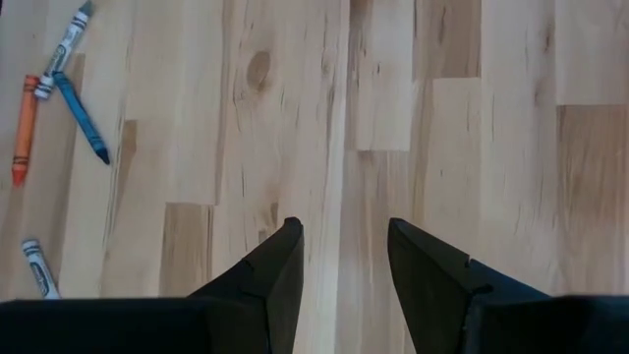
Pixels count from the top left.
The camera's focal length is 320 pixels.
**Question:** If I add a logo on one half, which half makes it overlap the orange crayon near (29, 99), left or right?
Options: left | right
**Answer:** left

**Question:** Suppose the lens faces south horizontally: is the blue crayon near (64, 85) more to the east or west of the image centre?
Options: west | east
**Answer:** east

